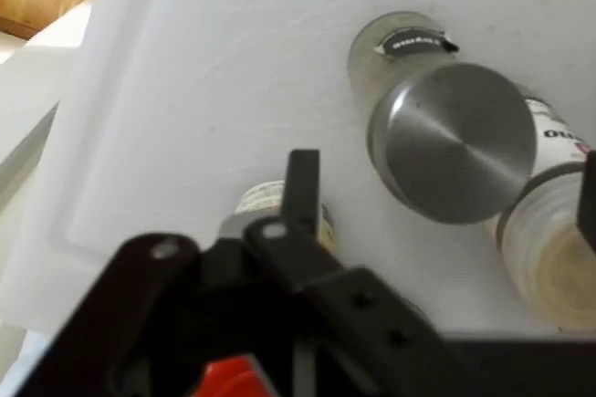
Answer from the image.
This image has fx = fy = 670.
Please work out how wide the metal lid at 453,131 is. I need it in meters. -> I'd estimate 0.044 m.
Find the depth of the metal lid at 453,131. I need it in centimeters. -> Roughly 18.0 cm from the viewpoint.
